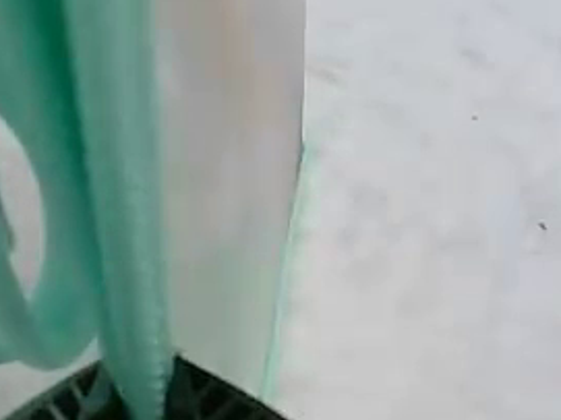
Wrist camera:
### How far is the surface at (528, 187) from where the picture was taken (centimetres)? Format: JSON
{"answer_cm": 24.2}

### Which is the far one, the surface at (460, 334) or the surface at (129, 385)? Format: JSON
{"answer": "surface at (460, 334)"}

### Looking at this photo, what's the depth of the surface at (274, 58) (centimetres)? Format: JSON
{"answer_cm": 24.4}

